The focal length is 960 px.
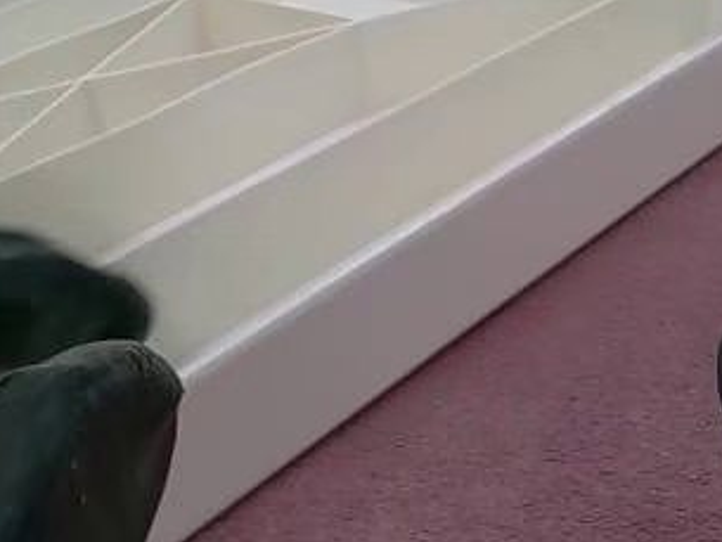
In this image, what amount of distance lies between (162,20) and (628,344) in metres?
0.304

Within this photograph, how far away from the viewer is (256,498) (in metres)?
0.194

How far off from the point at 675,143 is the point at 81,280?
6.41 inches

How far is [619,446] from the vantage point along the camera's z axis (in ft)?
0.610

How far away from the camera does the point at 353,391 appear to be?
208mm

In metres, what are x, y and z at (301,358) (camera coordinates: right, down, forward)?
(-0.012, 0.018, 0.195)

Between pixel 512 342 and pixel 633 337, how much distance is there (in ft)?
0.090

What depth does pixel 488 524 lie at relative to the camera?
0.175 m

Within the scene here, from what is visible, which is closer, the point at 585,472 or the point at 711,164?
the point at 585,472

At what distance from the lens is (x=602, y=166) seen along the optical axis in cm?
24.5

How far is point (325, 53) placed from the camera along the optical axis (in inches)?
13.46

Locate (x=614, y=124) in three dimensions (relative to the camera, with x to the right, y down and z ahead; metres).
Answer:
(0.064, -0.037, 0.242)

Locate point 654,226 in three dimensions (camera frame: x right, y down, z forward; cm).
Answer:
(7.8, -1.2, 25.3)

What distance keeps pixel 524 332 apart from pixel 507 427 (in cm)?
3.4

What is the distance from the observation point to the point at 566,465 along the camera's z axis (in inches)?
7.26

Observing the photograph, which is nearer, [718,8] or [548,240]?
[548,240]

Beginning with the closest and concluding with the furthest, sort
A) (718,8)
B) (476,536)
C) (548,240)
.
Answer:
(476,536)
(548,240)
(718,8)

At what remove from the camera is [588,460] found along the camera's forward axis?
18.4 centimetres

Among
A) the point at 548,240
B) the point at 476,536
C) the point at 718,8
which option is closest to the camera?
the point at 476,536

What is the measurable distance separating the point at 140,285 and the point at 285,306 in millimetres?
45

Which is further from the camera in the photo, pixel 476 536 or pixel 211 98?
pixel 211 98

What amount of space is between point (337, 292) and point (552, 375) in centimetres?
5.2

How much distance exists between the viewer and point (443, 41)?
352mm
